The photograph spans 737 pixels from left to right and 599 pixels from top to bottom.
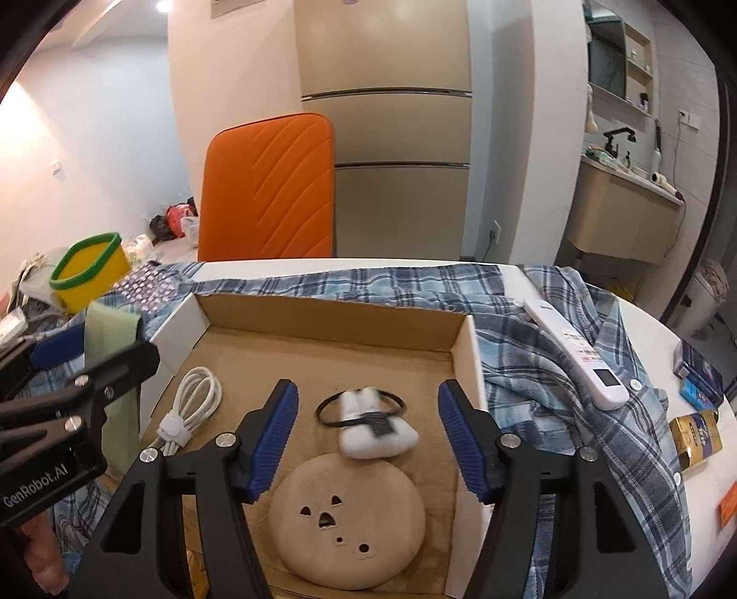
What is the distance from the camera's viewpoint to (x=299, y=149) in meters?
0.415

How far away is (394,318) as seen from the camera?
209 mm

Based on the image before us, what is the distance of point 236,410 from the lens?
7.16 inches

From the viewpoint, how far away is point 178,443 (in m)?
0.146

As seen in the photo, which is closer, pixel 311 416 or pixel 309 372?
pixel 311 416

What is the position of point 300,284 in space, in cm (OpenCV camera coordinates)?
(-7.3, -2.9, 29.9)

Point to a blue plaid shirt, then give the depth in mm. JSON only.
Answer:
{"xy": [521, 364], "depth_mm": 196}

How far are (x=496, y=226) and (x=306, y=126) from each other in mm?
1081

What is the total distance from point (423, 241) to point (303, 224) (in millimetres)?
619

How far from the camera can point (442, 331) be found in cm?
20.9

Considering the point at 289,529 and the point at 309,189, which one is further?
the point at 309,189

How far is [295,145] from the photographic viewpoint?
415 millimetres

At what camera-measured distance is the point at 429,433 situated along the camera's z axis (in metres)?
0.169

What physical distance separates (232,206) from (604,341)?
2.146 feet

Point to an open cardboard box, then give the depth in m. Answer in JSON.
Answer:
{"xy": [465, 350], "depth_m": 0.184}

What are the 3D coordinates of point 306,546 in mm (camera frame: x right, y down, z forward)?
(-31, 117, 102)

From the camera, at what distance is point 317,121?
1.282 ft

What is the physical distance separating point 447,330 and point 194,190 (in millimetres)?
1797

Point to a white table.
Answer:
[651, 335]

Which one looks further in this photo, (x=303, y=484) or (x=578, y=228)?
(x=578, y=228)
